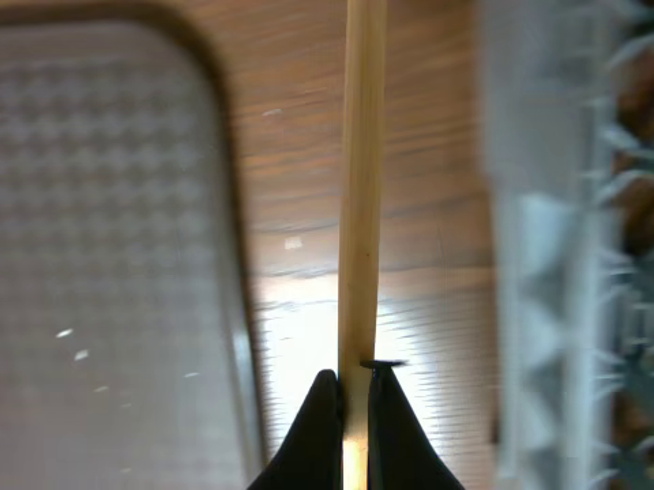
Prompt: Give me the range from the camera to the spot at pixel (384, 214).
[1] 23 cm
[2] 11 cm
Response: 1

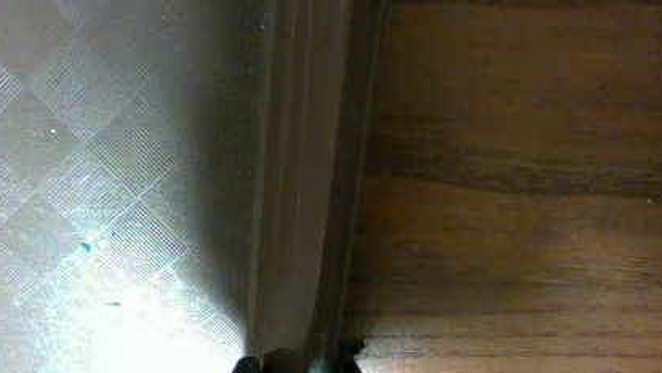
Prompt: Give me the range from the camera to the spot at pixel (605, 252).
[1] 5 cm
[2] 10 cm
Response: 2

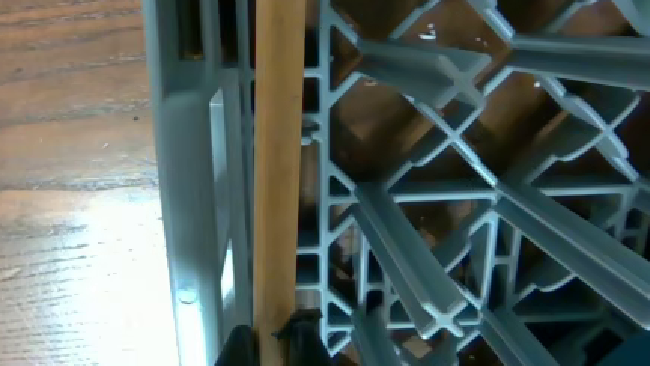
Prompt: Give me the range from the camera to the spot at pixel (581, 38).
[1] 10 cm
[2] 14 cm
[3] 31 cm
[4] 21 cm
Response: 2

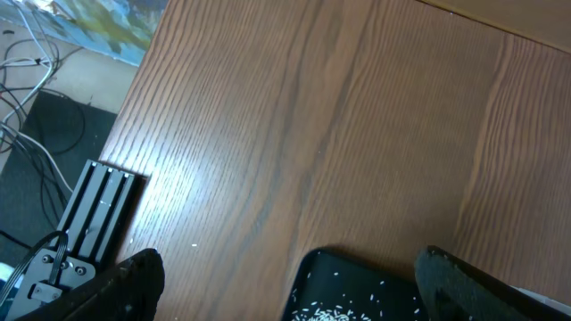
Prompt: Give me the range from the camera to the spot at pixel (273, 204).
[1] 67 cm
[2] 36 cm
Response: 2

